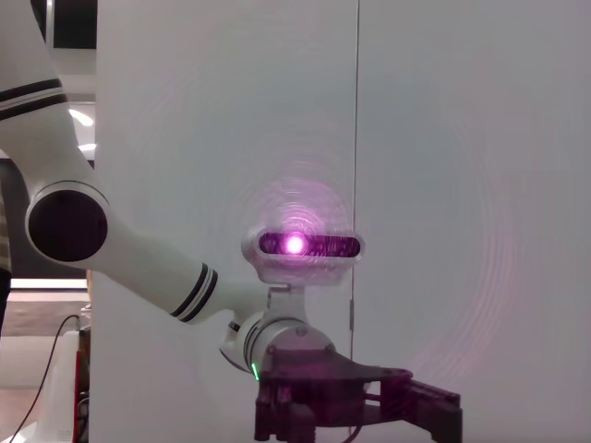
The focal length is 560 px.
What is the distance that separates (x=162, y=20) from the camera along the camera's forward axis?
0.752 metres

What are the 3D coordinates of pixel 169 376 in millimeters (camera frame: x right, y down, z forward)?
(-183, 212, 779)

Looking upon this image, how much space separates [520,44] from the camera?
0.759m

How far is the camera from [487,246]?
0.769 metres

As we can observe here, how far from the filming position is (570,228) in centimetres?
76.8

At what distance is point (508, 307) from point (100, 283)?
566 millimetres

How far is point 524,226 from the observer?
0.768 meters

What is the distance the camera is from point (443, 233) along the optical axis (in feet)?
2.517

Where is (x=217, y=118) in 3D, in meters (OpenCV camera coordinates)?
(-0.114, -0.142, 0.756)

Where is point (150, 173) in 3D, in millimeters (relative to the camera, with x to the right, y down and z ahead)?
(-207, -69, 765)

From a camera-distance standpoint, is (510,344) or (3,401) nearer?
(510,344)

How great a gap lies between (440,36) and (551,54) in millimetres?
154

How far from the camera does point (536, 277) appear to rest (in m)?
0.771

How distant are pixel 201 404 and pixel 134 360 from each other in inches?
4.41

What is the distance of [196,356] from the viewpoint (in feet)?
2.553

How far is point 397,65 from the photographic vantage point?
0.754 metres

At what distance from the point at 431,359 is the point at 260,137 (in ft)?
1.261

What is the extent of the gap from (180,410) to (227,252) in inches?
8.98

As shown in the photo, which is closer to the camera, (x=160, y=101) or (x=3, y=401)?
(x=160, y=101)

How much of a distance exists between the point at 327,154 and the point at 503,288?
304 millimetres

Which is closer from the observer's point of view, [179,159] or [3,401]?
[179,159]
